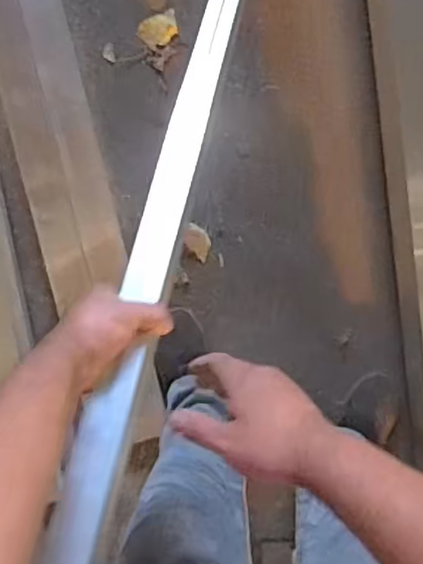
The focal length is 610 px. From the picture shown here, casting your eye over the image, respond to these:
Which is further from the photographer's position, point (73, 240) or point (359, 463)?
point (73, 240)

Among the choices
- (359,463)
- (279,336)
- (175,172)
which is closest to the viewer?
(359,463)

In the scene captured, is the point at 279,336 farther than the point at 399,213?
Yes

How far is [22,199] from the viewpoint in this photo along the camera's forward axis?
1.19 metres

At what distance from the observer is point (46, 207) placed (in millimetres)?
1186

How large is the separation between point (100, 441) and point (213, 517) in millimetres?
386

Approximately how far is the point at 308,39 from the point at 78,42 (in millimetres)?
446

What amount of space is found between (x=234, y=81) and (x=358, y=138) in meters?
0.26

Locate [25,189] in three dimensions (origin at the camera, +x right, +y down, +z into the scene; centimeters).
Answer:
(-36.1, -18.1, 117.9)

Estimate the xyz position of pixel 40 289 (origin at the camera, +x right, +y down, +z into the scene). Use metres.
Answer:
(-0.342, 0.011, 1.244)

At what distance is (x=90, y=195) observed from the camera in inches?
47.07

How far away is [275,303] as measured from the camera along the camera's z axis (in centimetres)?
124.3

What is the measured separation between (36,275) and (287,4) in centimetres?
72.7

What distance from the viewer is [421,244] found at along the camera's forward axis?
1108 millimetres

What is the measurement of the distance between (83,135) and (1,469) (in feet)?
2.72

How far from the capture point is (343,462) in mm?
485

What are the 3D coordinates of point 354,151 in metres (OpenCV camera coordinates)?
(0.276, -0.252, 1.138)

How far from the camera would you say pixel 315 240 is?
3.962ft

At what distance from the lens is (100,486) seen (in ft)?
1.83

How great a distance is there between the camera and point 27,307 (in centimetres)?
124.7

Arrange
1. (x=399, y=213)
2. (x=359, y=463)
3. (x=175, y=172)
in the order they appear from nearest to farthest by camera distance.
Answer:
(x=359, y=463)
(x=175, y=172)
(x=399, y=213)

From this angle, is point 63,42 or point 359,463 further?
point 63,42

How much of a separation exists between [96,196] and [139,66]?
10.59 inches
